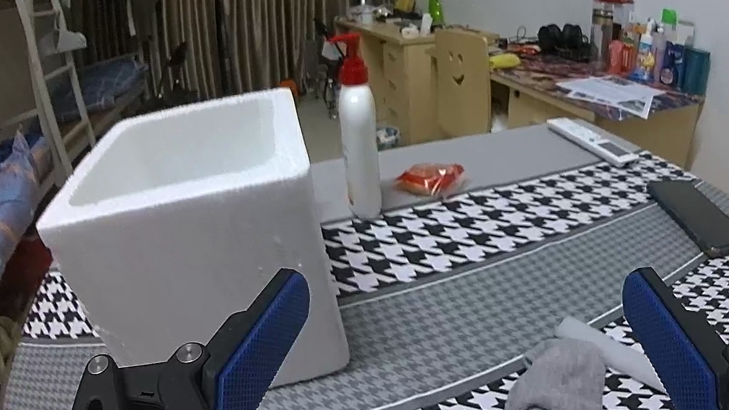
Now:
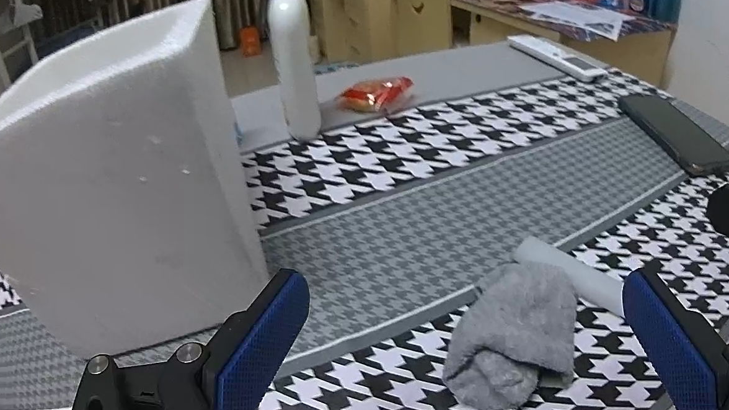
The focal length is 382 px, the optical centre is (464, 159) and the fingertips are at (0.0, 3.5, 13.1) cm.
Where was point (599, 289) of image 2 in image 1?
[624, 360]
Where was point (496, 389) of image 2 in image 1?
out of view
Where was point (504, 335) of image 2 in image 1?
[550, 396]
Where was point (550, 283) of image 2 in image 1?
[585, 356]
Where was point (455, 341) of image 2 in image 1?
[511, 400]
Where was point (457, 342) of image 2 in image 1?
[512, 401]
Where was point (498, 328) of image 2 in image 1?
[545, 391]
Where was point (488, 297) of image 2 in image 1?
[537, 366]
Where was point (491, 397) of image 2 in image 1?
out of view
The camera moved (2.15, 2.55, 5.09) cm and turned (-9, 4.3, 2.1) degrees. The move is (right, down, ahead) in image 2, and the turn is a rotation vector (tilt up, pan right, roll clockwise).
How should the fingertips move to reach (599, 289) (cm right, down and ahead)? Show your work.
Match in image 1: (624, 360)
Lens distortion: too large to triangulate
Depth ≈ 21.6 cm
Right of the camera ≈ 8.4 cm
Down from the camera ≈ 8.0 cm
Offset = (right, down, depth) - fingertips = (8.4, 8.0, 21.6) - (0.0, 3.5, 13.1) = (8.4, 4.5, 8.5) cm
Between the fingers? no
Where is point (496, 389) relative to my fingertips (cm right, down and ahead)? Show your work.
Match in image 1: out of view, so can't triangulate
Depth ≈ 15.0 cm
Right of the camera ≈ 1.4 cm
Down from the camera ≈ 10.4 cm
Offset = (right, down, depth) - fingertips = (1.4, 10.4, 15.0) - (0.0, 3.5, 13.1) = (1.4, 6.9, 1.9) cm
Between the fingers? no
